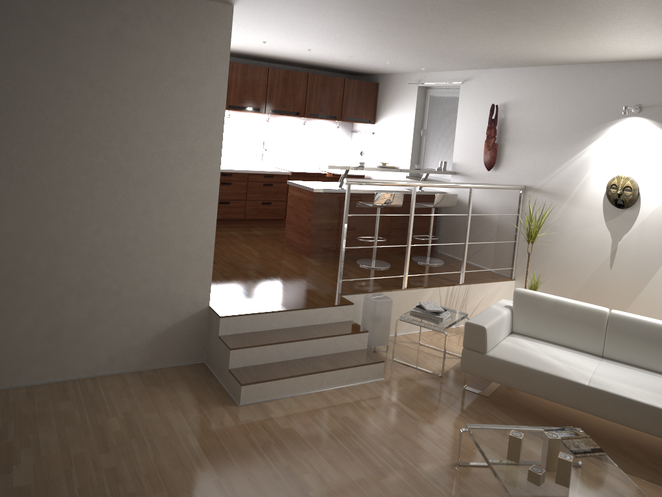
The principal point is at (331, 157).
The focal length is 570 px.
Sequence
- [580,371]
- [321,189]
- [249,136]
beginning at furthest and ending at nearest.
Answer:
[249,136] > [321,189] > [580,371]

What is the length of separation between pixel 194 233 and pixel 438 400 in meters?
2.22

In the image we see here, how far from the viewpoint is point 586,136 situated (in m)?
5.61

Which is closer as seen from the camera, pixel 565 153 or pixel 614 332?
pixel 614 332

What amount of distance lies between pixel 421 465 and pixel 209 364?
6.04 ft

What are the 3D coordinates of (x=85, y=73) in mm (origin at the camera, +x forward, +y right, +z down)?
(3862, -1678, -575)

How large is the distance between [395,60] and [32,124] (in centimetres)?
420

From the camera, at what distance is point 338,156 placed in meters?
9.19

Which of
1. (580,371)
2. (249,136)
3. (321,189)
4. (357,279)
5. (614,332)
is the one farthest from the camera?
(249,136)

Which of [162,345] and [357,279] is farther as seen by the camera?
[357,279]

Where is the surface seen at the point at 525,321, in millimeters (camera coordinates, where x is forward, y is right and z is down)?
(4629, 1594, 1335)

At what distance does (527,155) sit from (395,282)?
204 cm

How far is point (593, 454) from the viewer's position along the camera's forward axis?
10.2ft

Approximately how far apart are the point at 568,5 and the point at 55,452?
392cm

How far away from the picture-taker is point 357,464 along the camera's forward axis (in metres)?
3.31

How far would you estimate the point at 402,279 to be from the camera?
5802 mm

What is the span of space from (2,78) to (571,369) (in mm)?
4313

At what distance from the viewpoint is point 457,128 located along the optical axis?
7.17 metres

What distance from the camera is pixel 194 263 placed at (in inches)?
173

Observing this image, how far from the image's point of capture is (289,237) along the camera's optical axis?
6.81m

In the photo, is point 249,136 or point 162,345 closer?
point 162,345

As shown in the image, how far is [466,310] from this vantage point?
19.5 ft

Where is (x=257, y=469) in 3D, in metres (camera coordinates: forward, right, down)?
(3.18, -0.41, 1.75)
